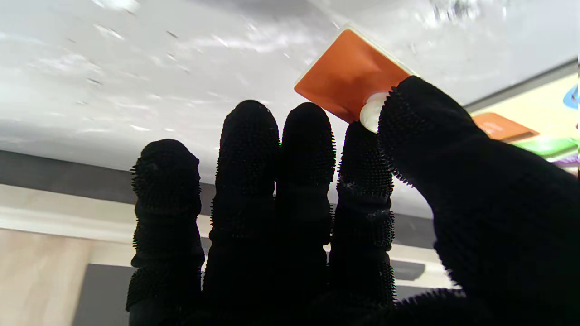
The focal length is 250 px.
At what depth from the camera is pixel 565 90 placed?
0.121 m

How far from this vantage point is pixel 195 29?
11.0cm

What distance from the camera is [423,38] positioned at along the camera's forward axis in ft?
0.339

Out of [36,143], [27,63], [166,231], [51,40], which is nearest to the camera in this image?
[166,231]

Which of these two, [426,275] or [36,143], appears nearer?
[36,143]

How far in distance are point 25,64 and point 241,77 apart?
0.132 meters

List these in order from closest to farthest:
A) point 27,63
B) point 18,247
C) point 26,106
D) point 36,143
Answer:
point 27,63 → point 26,106 → point 36,143 → point 18,247

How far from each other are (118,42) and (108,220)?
1.252ft

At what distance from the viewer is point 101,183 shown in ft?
1.344

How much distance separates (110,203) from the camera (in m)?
0.409

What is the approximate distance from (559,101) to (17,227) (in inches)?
23.67

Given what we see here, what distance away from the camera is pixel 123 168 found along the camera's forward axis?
0.413 metres

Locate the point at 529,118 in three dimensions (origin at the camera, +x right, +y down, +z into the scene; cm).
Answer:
(14.8, -2.9, 14.8)

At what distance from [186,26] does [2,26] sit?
9.4 centimetres

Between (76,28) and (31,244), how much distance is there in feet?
1.354

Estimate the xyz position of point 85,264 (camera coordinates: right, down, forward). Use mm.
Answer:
(-312, 154, 380)

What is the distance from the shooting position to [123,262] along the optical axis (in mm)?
400

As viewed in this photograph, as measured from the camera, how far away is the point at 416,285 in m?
0.641

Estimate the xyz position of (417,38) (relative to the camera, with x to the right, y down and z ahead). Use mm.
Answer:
(56, -54, 104)

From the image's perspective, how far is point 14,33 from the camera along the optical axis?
0.396 feet

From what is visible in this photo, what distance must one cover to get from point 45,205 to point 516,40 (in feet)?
1.807

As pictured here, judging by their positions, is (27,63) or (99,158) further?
(99,158)

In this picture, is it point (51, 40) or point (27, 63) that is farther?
point (27, 63)
